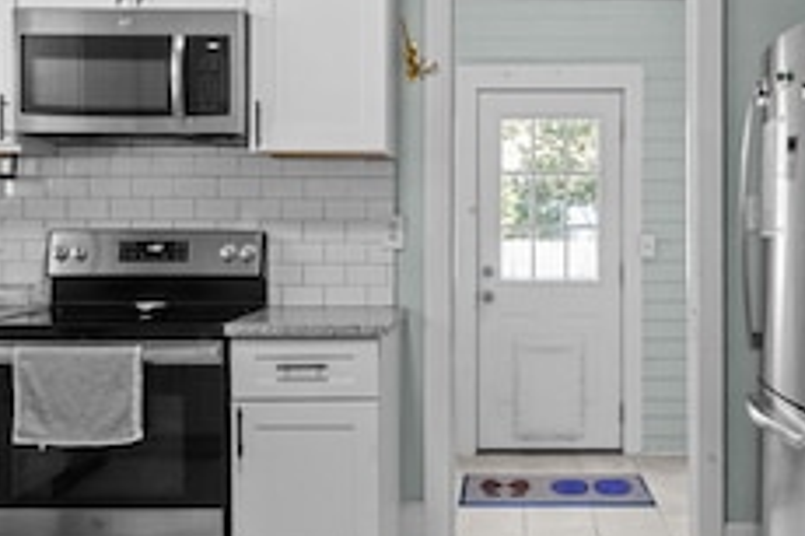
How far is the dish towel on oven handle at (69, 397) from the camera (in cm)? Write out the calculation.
Edges: (12, 397), (143, 397)
Physical size ≈ 37.3 cm
Size in the image = 143 - 12 = 131 px
Focal length ≈ 1290 px
Depth = focal length * physical size / size in the image = 1290 * 37.3 / 131 = 367.3 cm
